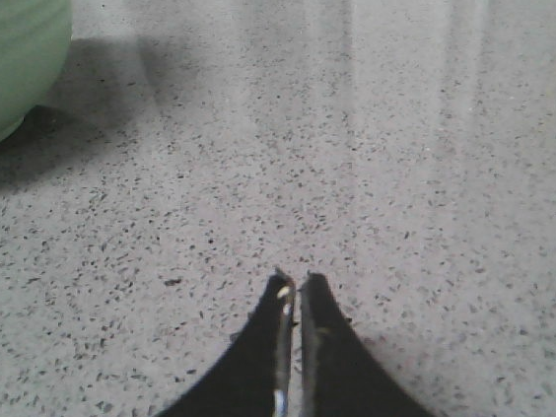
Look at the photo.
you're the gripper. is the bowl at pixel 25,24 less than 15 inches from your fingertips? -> yes
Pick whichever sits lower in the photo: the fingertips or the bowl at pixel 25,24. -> the fingertips
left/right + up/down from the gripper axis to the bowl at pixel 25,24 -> left by 4.7 inches, up by 2.3 inches
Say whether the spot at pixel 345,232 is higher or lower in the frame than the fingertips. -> higher
